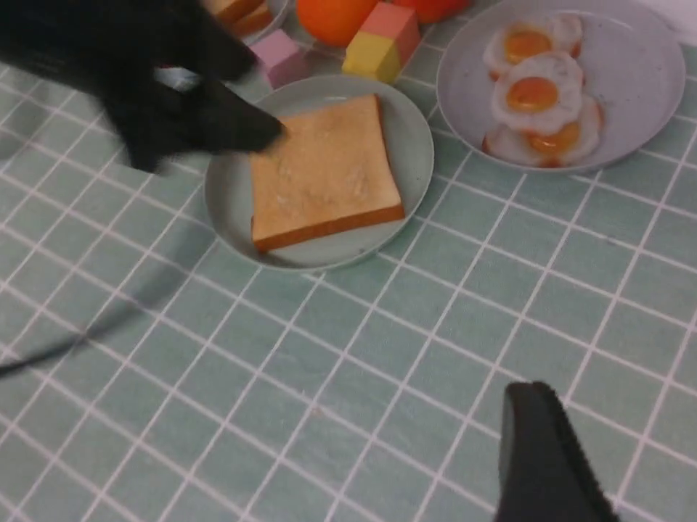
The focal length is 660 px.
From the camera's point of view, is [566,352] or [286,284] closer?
[566,352]

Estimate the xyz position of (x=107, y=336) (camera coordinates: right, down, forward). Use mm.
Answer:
(-187, 59, 520)

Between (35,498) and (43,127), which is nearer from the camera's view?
(35,498)

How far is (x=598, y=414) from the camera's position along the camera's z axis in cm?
40.4

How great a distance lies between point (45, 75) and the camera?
0.957 ft

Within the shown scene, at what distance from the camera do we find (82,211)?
1.944ft

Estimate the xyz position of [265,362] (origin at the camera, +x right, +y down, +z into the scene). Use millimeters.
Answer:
(-60, 74, 476)

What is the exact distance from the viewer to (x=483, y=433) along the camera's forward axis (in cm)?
41.5

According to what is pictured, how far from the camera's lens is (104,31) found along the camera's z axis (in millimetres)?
299

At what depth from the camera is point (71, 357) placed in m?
0.52

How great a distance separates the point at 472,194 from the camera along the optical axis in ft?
1.67

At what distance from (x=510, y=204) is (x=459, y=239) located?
4.8 centimetres

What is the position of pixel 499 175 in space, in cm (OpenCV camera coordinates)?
(11.8, -6.7, 51.1)

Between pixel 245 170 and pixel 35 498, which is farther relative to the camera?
pixel 245 170

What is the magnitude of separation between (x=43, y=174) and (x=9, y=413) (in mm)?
231

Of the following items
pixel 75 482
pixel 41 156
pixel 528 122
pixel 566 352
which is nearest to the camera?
pixel 566 352

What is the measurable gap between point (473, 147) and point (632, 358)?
19.1cm

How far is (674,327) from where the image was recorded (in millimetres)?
420

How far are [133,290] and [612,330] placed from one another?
0.36 metres

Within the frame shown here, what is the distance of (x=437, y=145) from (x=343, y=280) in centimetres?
14.2

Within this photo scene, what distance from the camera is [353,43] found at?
56.4cm

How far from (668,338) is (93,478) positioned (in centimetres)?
39.8

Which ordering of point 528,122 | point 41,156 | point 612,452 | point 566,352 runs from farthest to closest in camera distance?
1. point 41,156
2. point 528,122
3. point 566,352
4. point 612,452
